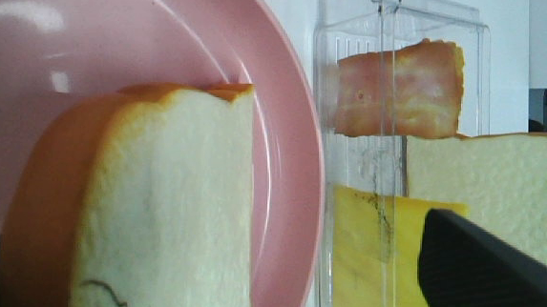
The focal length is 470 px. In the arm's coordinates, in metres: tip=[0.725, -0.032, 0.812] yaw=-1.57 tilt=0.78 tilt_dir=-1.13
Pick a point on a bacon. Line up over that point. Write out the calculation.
Bacon: pixel (423, 104)
Spot straight below the gripper: (101, 196)
Offset right in the picture ≈ 0.129 m
Offset up in the picture ≈ 0.036 m
Picture right, in the arm's axes = (cos(yaw), sin(yaw)) = (cos(-1.57), sin(-1.57)) = (0.001, -1.000)
Picture up, in the arm's axes = (-sin(yaw), cos(yaw)) = (1.000, 0.001)
Move = offset right · picture right + offset up · picture up = 0.129 · (0.001, -1.000) + 0.036 · (1.000, 0.001) = (0.036, -0.129) m
New position = tip + move = (0.725, -0.032) + (0.036, -0.129) = (0.761, -0.161) m
Length of the move = √(0.036² + (-0.129)²) = 0.134 m
Already lined up (within 0.02 m)? 0.134 ≥ 0.02, so no
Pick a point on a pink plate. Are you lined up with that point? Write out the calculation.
Pink plate: pixel (62, 9)
Spot straight below the gripper: (101, 196)
Offset right in the picture ≈ -0.015 m
Offset up in the picture ≈ 0.066 m
Picture right, in the arm's axes = (cos(yaw), sin(yaw)) = (cos(-1.57), sin(-1.57)) = (0.001, -1.000)
Picture up, in the arm's axes = (-sin(yaw), cos(yaw)) = (1.000, 0.001)
Move = offset right · picture right + offset up · picture up = -0.015 · (0.001, -1.000) + 0.066 · (1.000, 0.001) = (0.066, 0.015) m
New position = tip + move = (0.725, -0.032) + (0.066, 0.015) = (0.791, -0.017) m
Length of the move = √(0.066² + 0.015²) = 0.068 m
Lined up (within 0.02 m)? 0.068 ≥ 0.02, so no
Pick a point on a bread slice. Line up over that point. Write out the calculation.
Bread slice: pixel (494, 173)
Spot straight below the gripper: (101, 196)
Offset right in the picture ≈ 0.242 m
Offset up in the picture ≈ -0.008 m (measured in the arm's xy plane; from this camera angle, the point appears above the landing spot)
Picture right, in the arm's axes = (cos(yaw), sin(yaw)) = (cos(-1.57), sin(-1.57)) = (0.001, -1.000)
Picture up, in the arm's axes = (-sin(yaw), cos(yaw)) = (1.000, 0.001)
Move = offset right · picture right + offset up · picture up = 0.242 · (0.001, -1.000) + (-0.008) · (1.000, 0.001) = (-0.008, -0.242) m
New position = tip + move = (0.725, -0.032) + (-0.008, -0.242) = (0.717, -0.274) m
Length of the move = √((-0.008)² + (-0.242)²) = 0.242 m
Already lined up (within 0.02 m)? 0.242 ≥ 0.02, so no
